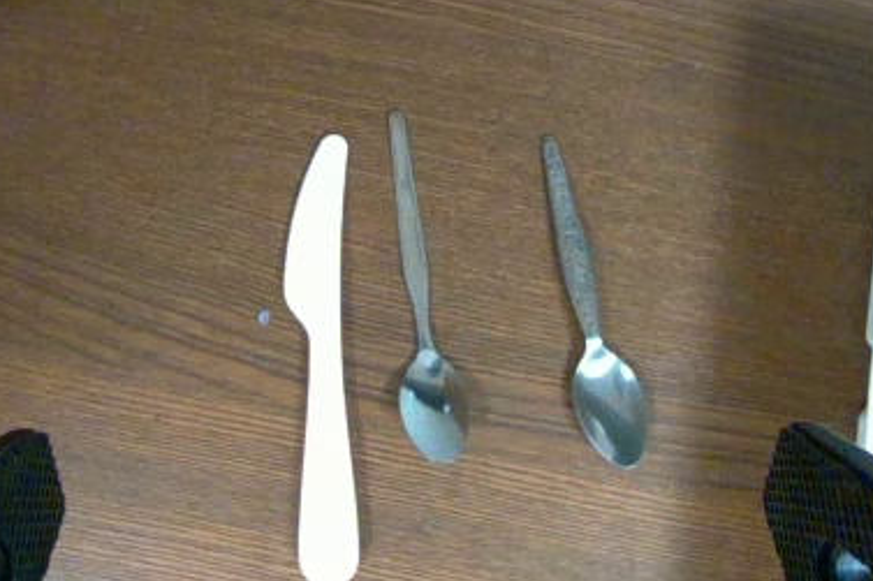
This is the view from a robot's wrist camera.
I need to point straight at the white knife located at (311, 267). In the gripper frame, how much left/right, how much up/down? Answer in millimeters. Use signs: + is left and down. [+43, +85]
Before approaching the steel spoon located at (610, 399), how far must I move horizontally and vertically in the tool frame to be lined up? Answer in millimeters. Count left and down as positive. [-76, +128]
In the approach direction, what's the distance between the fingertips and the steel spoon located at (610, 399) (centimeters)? 16.3
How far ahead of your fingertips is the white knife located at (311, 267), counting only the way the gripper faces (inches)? 7.5
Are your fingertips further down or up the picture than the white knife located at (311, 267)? down
